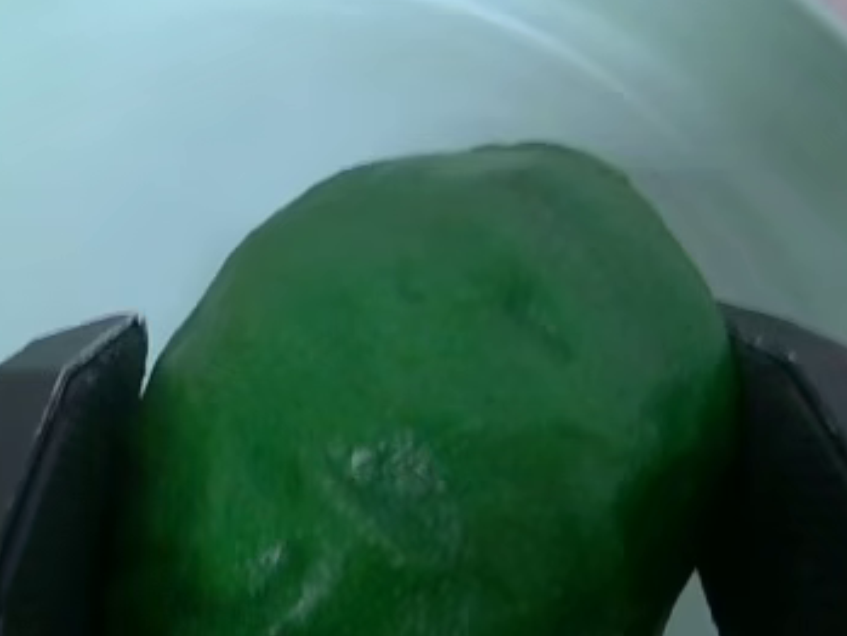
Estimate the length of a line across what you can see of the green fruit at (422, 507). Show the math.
Physical span ≈ 4.7 cm
Edge pixels: (128, 494), (702, 521)
Apparent span = √((702 − 128)² + (521 − 494)²) = 575 px
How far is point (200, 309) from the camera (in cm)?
8.5
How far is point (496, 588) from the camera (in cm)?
6.5
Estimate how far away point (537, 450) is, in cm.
6.8
